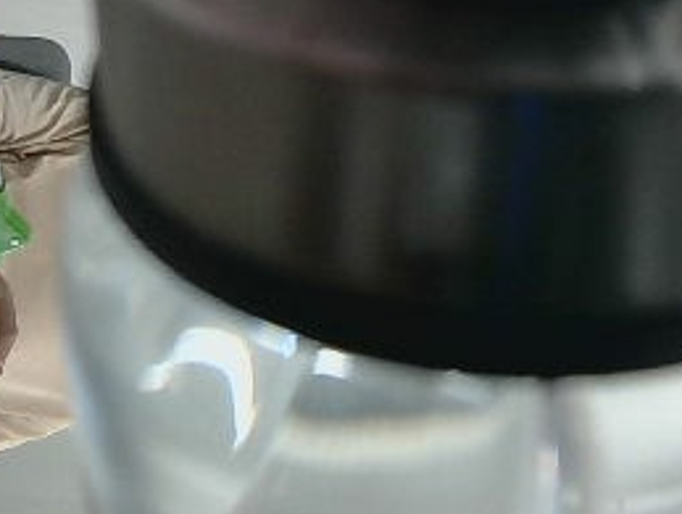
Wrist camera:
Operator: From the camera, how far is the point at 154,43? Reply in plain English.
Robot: The point at 154,43 lies at roughly 33.9 centimetres from the camera.
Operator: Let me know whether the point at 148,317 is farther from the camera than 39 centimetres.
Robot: No
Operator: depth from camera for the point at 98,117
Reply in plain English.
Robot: From the viewpoint of this photo, the point at 98,117 is 36.5 centimetres away.
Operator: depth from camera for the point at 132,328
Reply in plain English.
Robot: Relative to the camera, the point at 132,328 sits at a depth of 30.9 centimetres.
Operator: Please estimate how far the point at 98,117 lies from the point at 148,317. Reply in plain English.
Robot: The real-world distance between the point at 98,117 and the point at 148,317 is approximately 8.4 centimetres.
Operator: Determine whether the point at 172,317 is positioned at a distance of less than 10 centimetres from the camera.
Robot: No
